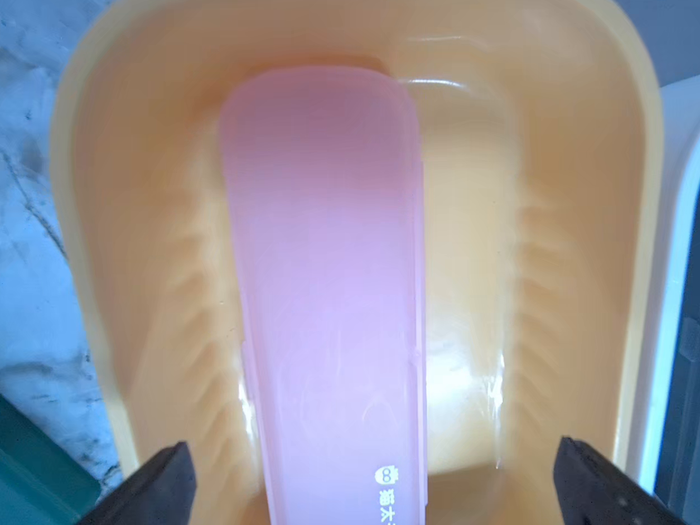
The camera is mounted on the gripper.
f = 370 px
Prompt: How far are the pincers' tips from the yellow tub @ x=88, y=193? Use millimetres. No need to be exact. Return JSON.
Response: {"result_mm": 99}

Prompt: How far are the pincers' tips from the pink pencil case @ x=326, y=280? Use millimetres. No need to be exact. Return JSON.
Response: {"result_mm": 69}

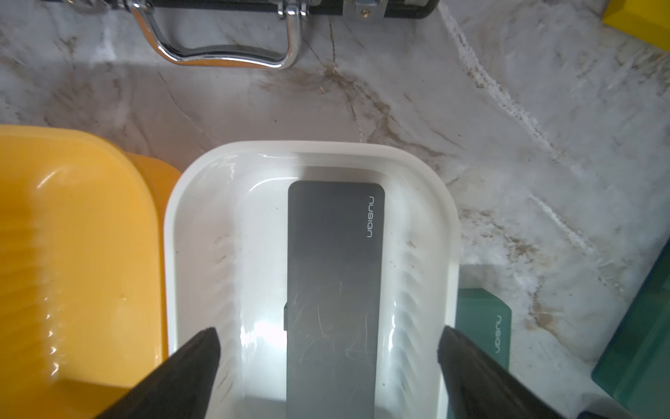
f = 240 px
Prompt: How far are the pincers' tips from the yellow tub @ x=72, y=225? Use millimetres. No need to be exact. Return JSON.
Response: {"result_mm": 241}

